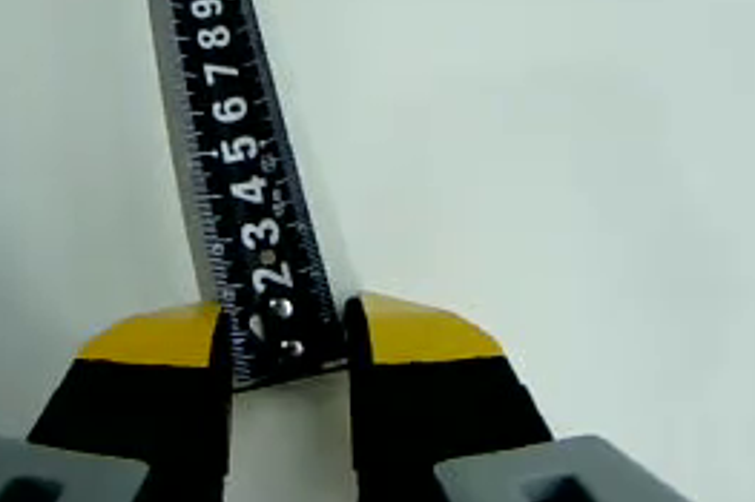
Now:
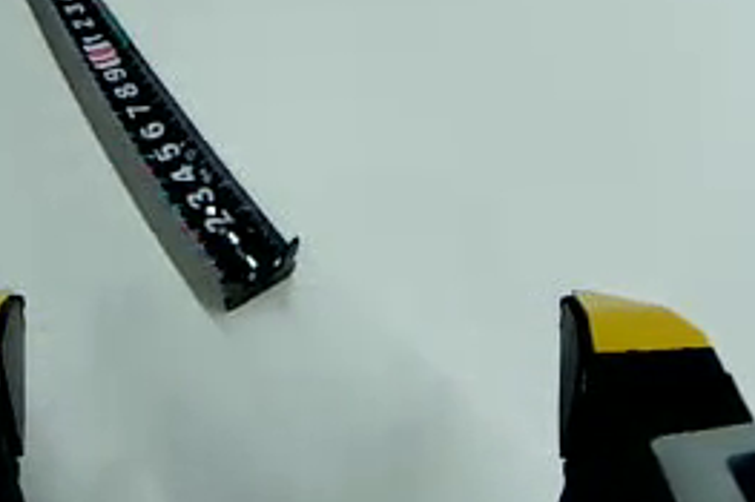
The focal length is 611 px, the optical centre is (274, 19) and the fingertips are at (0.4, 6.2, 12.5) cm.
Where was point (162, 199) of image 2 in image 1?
[191, 138]
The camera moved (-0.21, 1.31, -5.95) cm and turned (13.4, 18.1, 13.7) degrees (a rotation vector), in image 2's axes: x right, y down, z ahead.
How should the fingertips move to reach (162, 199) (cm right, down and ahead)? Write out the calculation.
Same point in image 1: (191, 138)
Lens distortion: small
With the camera's turn undone = (191, 138) rotated by (-13.4, -18.1, -13.7) degrees = (20, 362)
Shift in y = 362 − 199 = 163 px
Pixels from centre = 362 − 19 = 343 px
Depth = (focal length × move down − pixels from centre × move ahead) / shift = (611 × 1.31 − 343 × (-5.95)) / 163 = (800.41 − (-2040.85)) / 163 = 2841.26 / 163 = 17.4 cm
Right of the camera ≈ -3.3 cm
Down from the camera ≈ 5.3 cm
Offset = (right, down, depth) − fingertips = (-3.3, 5.3, 17.4) − (0.4, 6.2, 12.5) = (-3.7, -0.9, 4.9) cm
Is that point where the fingertips would close? no
